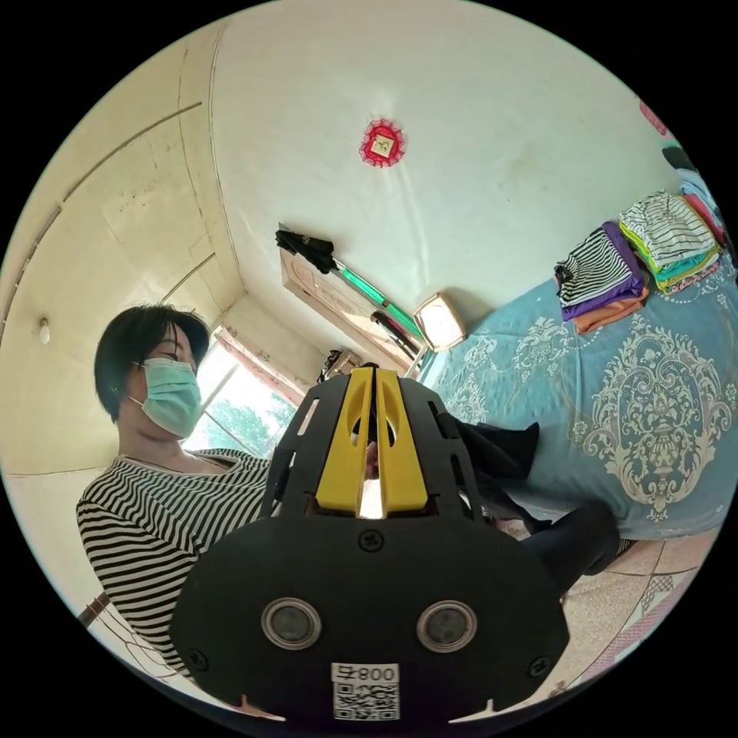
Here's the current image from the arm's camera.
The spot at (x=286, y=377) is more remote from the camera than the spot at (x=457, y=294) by 214 centimetres.
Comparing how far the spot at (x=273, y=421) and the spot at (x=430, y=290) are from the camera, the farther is the spot at (x=273, y=421).
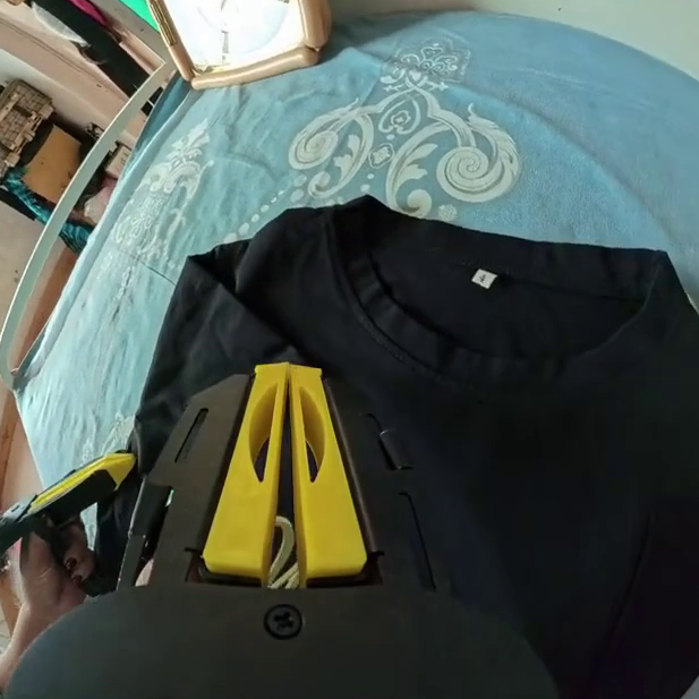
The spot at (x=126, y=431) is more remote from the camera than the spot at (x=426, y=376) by 11 centimetres.
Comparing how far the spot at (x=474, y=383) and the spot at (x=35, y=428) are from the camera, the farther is the spot at (x=35, y=428).
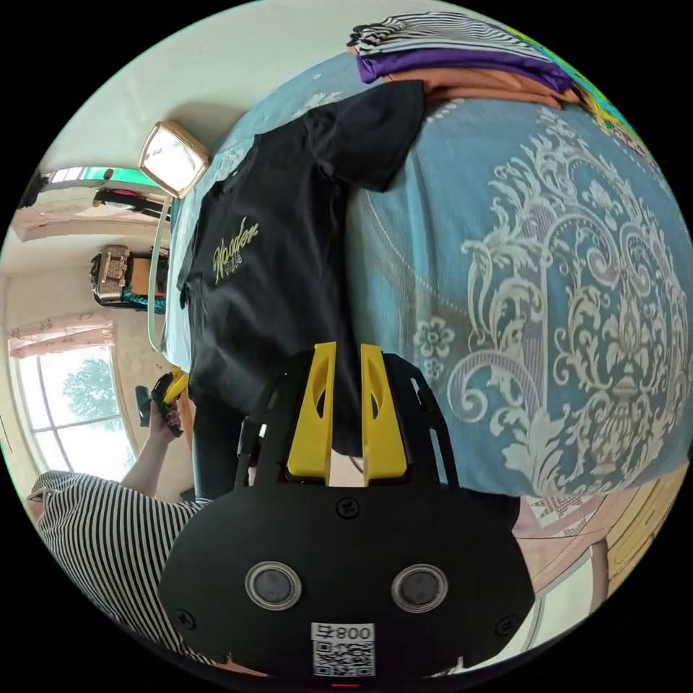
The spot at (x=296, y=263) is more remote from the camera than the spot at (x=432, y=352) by 8 centimetres.
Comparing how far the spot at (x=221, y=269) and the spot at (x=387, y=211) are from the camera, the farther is the spot at (x=221, y=269).
